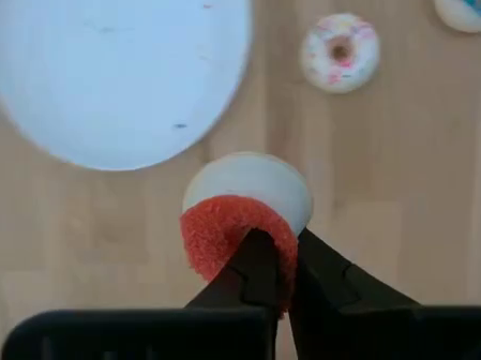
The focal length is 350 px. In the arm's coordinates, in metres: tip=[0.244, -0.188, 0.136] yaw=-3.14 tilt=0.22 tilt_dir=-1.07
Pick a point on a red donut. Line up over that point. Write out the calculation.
Red donut: pixel (228, 231)
Where the gripper would land: (276, 165)
Gap right in the image ≈ -0.012 m
Gap up in the image ≈ 0.005 m, after correcting for the viewing angle (in raw pixels, the point is below the landing spot)
Image right, in the arm's axes = (cos(yaw), sin(yaw)) = (cos(-3.14), sin(-3.14)) = (-1.000, -0.002)
Image up, in the arm's axes = (-sin(yaw), cos(yaw)) = (0.002, -1.000)
Move = gap right · image right + gap up · image up = -0.012 · (-1.000, -0.002) + 0.005 · (0.002, -1.000) = (0.012, -0.005) m
New position = tip + move = (0.244, -0.188) + (0.012, -0.005) = (0.256, -0.193) m
Distance to move = √(0.012² + (-0.005)²) = 0.013 m
Already lined up (within 0.02 m)? 0.013 < 0.02, so yes
